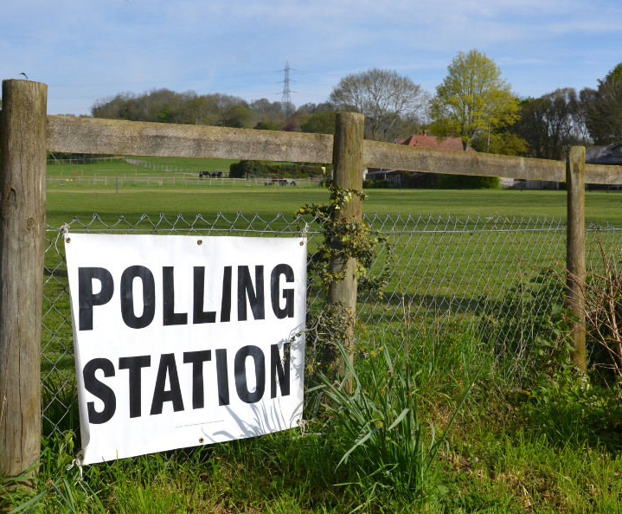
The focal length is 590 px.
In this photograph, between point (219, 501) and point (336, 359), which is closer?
point (219, 501)

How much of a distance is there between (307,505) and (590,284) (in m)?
3.31

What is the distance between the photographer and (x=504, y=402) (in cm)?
354

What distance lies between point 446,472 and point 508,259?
26.9ft

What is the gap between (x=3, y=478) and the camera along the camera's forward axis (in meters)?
2.25

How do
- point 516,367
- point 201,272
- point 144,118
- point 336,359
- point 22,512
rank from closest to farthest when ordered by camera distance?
1. point 22,512
2. point 201,272
3. point 336,359
4. point 516,367
5. point 144,118

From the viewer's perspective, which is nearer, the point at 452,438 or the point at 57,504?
the point at 57,504

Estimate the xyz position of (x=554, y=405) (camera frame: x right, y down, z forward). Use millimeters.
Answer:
(1437, 877, 3460)

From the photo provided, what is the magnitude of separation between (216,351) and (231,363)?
0.09 metres

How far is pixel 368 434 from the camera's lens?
2.36 metres

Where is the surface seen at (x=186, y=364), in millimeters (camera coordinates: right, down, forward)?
(-539, 466, 2559)

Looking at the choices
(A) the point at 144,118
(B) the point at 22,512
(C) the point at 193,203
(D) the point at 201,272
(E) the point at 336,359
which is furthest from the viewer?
(A) the point at 144,118

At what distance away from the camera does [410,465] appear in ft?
7.97

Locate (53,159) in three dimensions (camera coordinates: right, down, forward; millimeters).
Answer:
(-1109, -419, 2559)

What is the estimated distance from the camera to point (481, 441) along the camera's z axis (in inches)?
122

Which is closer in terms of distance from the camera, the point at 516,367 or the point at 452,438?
the point at 452,438

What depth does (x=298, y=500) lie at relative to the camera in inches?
96.5

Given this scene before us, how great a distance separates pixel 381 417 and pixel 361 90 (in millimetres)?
72594

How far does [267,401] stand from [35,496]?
1.02m

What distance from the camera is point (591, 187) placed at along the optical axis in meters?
53.4

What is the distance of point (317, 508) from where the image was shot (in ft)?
7.88

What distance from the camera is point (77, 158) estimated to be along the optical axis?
378 centimetres

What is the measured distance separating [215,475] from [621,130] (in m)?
75.9
